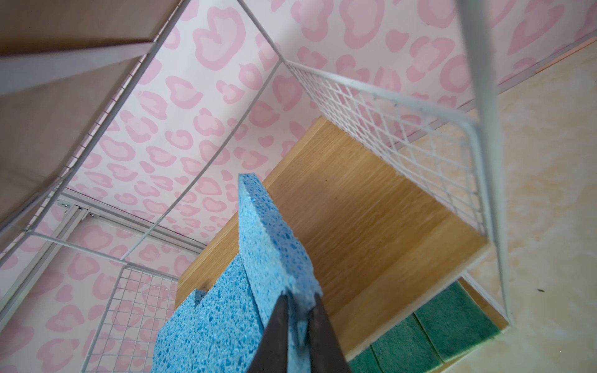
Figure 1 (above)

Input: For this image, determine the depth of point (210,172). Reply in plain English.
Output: 547 mm from the camera.
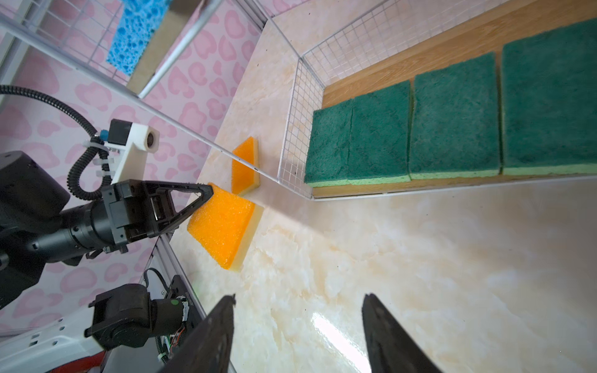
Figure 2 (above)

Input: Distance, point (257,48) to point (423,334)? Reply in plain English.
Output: Straight line: 722 mm.
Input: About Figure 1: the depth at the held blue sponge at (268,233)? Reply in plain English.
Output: Looks like 109 mm.
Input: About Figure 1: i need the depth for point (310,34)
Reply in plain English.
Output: Roughly 340 mm.
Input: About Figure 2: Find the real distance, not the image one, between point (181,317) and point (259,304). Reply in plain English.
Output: Estimated: 205 mm.
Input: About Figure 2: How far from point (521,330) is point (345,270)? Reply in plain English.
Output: Roughly 153 mm.
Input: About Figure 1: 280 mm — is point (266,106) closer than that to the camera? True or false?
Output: false
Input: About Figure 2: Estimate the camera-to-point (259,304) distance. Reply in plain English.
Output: It's about 335 mm away.
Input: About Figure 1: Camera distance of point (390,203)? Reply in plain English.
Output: Looks like 134 mm.
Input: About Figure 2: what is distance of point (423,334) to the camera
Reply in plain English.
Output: Roughly 198 mm from the viewpoint.
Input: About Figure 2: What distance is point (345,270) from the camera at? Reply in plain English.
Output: Looks like 264 mm.
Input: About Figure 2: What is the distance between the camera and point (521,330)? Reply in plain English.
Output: Roughly 162 mm from the viewpoint.
